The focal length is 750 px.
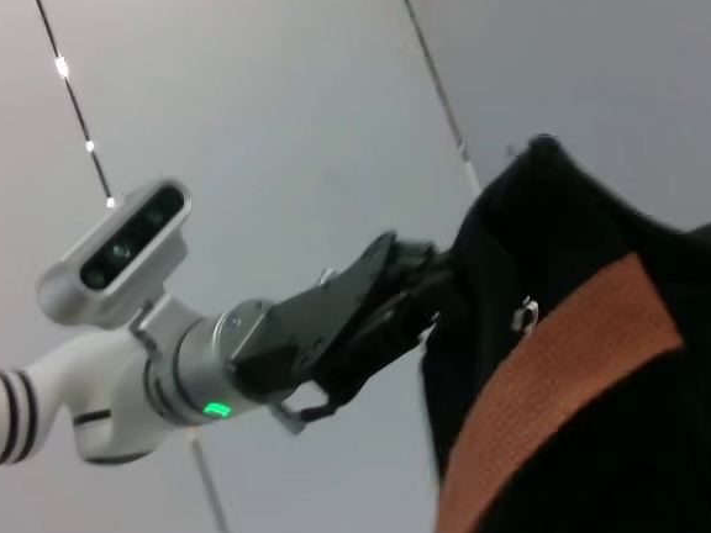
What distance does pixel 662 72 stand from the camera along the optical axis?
630 mm

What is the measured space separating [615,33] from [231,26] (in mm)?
401

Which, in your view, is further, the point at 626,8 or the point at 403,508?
the point at 403,508

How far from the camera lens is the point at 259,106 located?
821mm

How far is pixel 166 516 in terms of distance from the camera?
744 millimetres

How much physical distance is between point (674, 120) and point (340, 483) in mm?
484

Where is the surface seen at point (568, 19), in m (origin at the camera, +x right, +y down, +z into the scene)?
(0.197, -0.229, 0.696)

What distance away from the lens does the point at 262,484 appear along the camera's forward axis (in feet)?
2.540

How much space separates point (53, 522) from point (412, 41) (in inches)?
25.15

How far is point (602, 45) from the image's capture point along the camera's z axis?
2.204 feet

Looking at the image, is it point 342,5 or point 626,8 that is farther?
point 342,5

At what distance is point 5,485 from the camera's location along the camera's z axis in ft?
2.314

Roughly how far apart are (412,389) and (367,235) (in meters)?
0.180

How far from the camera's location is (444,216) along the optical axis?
34.06 inches

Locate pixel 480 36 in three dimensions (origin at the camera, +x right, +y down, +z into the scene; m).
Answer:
(0.133, -0.245, 0.800)

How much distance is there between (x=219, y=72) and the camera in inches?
31.97

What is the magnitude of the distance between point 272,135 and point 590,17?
344mm

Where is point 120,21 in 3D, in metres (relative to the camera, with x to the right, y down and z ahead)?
(-0.243, -0.254, 0.789)

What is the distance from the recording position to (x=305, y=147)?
83.0 centimetres

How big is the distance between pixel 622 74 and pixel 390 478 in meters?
0.470
